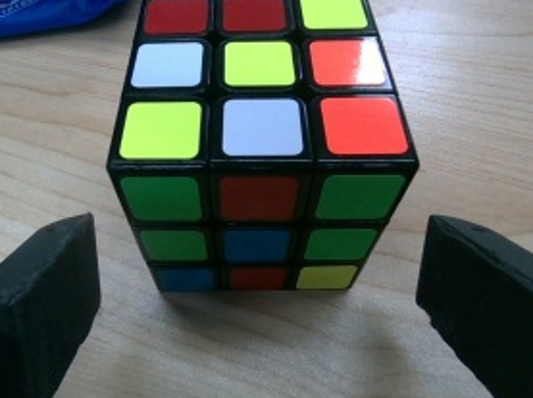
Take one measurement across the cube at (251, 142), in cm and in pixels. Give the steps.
Actual size ~ 5.4 cm
Endpoints: (110, 145), (410, 139)
Apparent size = sqrt((410 - 110)**2 + (145 - 139)**2) = 300 px
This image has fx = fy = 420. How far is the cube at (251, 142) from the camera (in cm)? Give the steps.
Depth = focal length * actual size / apparent size = 420 * 5.4 / 300 = 7.6 cm
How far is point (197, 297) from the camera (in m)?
0.121
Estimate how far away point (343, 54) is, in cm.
8.7
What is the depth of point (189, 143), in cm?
7.7
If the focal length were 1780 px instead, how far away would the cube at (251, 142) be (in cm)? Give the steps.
Depth = focal length * actual size / apparent size = 1780 * 5.4 / 300 = 32.0 cm
